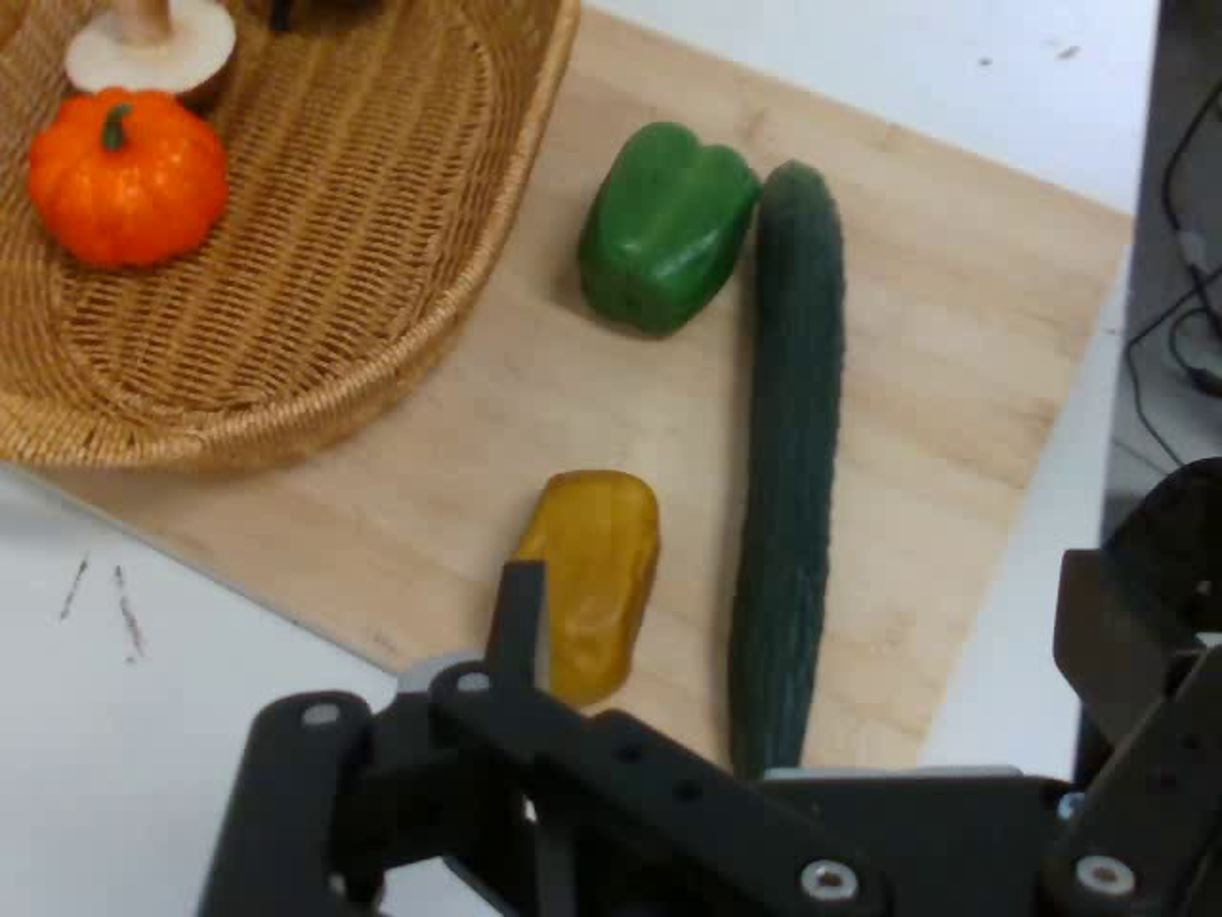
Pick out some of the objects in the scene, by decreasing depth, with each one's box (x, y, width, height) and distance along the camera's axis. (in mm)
1. wicker basket: [0, 0, 579, 468]; 566 mm
2. white mushroom: [65, 0, 172, 105]; 549 mm
3. wooden cutting board: [52, 11, 1078, 755]; 543 mm
4. green cucumber: [729, 162, 117, 617]; 497 mm
5. orange pumpkin: [29, 90, 198, 177]; 493 mm
6. green bell pepper: [579, 122, 181, 214]; 487 mm
7. yellow bell pepper: [516, 470, 145, 237]; 440 mm

